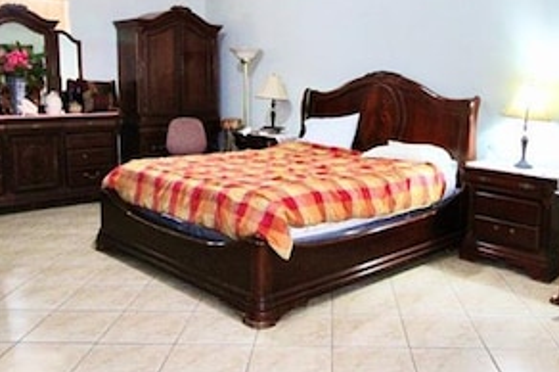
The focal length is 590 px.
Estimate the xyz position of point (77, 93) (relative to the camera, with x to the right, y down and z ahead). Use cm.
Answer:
(-208, -100, 640)

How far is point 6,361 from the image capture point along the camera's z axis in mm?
3070

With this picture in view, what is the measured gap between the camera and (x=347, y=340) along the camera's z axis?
124 inches

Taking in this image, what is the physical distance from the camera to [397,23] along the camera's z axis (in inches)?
200

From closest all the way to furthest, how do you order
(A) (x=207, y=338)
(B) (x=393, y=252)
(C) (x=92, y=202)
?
(A) (x=207, y=338), (B) (x=393, y=252), (C) (x=92, y=202)

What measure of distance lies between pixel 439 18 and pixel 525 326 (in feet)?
8.79

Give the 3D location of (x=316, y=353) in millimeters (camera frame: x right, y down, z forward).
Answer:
(204, 834, 3019)

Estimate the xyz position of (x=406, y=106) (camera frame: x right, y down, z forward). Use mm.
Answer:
(1122, -699, 4964)

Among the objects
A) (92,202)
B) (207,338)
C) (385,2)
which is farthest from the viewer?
(92,202)

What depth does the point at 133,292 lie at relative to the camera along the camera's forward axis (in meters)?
3.89

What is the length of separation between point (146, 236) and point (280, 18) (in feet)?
10.2

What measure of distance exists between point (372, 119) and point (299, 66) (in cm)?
127

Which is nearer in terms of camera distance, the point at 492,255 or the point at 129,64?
the point at 492,255

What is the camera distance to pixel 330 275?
366cm

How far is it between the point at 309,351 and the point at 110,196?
2194 mm

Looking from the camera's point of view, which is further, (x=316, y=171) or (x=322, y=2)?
(x=322, y=2)

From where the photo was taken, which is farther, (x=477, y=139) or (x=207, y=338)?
(x=477, y=139)

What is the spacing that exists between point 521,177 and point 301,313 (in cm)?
176

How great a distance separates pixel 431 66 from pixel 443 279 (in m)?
1.89

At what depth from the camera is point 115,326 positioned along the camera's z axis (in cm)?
341

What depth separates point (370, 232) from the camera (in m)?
3.80

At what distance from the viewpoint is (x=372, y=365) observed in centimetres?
288

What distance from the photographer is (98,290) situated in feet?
12.9
